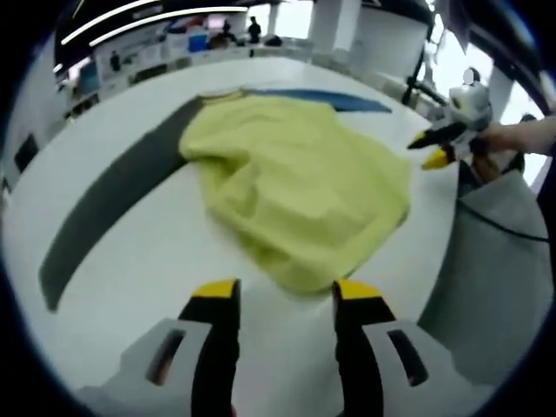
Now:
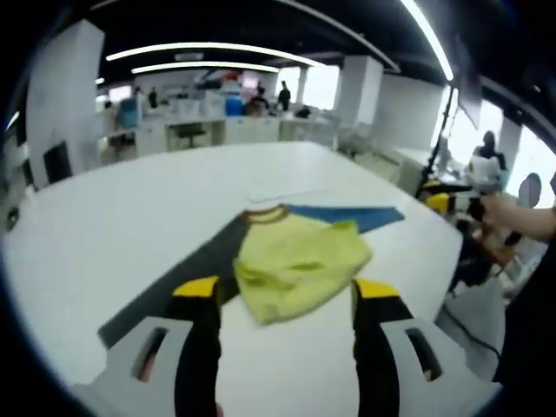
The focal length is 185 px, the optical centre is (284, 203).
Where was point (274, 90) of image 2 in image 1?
[243, 27]
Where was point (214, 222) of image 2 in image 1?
[162, 116]
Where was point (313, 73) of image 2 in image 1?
[284, 8]
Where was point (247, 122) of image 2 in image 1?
[213, 55]
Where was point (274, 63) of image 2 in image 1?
[242, 3]
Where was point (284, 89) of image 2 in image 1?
[253, 23]
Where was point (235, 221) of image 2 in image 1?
[186, 108]
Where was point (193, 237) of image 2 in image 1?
[137, 134]
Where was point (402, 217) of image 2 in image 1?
[389, 110]
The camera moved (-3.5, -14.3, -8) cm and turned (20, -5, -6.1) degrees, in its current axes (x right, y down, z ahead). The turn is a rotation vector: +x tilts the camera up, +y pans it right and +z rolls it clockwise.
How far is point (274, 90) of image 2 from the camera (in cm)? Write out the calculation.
Same point in image 1: (243, 27)
Lens distortion: too large to triangulate
Estimated depth ≈ 555.5 cm
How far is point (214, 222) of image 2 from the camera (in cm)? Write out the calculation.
Same point in image 1: (162, 116)
Lens distortion: too large to triangulate
Estimated depth ≈ 44.9 cm
